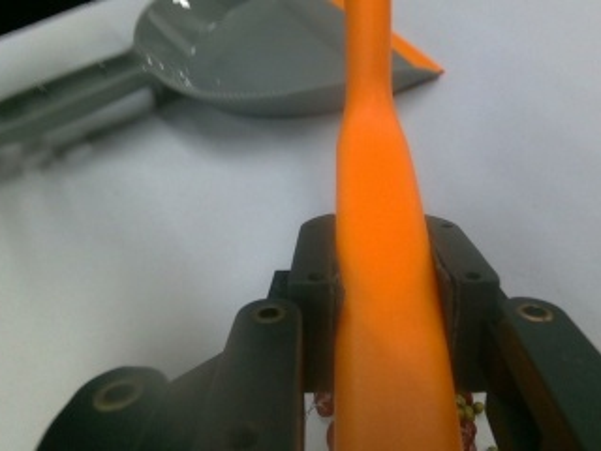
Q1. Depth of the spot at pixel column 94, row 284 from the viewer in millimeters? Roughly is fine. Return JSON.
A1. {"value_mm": 201}

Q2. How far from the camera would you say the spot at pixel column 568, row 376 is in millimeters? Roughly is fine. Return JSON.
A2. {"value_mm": 51}

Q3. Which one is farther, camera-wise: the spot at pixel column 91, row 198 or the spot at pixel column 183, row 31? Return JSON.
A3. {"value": "spot at pixel column 183, row 31"}

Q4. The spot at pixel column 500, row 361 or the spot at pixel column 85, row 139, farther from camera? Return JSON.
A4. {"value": "spot at pixel column 85, row 139"}

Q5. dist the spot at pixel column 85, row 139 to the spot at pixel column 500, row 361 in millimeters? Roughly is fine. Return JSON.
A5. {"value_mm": 269}

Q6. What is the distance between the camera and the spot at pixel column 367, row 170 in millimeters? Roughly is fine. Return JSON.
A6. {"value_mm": 90}

